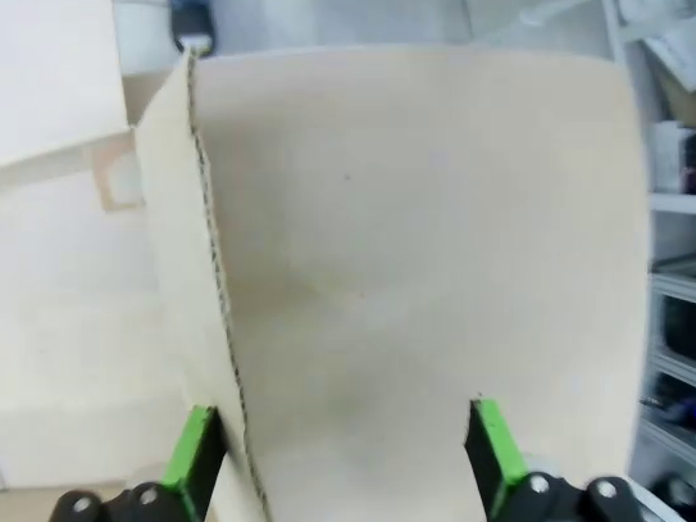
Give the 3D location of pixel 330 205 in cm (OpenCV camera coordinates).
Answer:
(-1.3, -3.9, 32.8)

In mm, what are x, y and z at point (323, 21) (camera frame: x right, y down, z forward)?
(-57, -622, 1097)

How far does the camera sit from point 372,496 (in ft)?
1.208

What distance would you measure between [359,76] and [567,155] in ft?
0.626

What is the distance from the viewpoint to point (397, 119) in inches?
13.04

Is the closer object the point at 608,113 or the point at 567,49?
the point at 608,113

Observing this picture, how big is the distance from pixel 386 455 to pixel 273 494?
10.0cm

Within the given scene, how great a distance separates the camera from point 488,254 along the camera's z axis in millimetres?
360

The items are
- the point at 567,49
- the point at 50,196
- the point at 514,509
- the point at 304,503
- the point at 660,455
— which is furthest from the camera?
the point at 660,455

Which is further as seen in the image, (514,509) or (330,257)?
(330,257)

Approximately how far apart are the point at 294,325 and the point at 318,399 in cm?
6.3

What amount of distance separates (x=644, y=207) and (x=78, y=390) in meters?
0.527

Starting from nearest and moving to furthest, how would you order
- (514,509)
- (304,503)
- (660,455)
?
(514,509), (304,503), (660,455)

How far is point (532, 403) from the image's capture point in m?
0.389

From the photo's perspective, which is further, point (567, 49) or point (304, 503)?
point (567, 49)

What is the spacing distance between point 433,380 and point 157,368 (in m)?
0.216

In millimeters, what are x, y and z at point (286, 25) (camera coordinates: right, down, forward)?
(-151, -605, 1080)

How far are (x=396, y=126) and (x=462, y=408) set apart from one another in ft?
0.771

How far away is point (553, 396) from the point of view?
394 millimetres

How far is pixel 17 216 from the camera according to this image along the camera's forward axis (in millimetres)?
277

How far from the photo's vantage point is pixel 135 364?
310 mm

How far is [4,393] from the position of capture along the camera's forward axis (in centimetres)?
28.9

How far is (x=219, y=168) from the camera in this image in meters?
0.308
